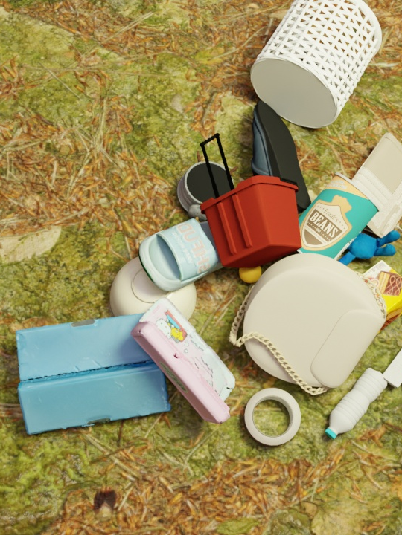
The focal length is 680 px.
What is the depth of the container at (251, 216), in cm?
112.4
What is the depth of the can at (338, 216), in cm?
116.3
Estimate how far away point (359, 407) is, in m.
1.13
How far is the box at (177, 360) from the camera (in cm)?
108.7
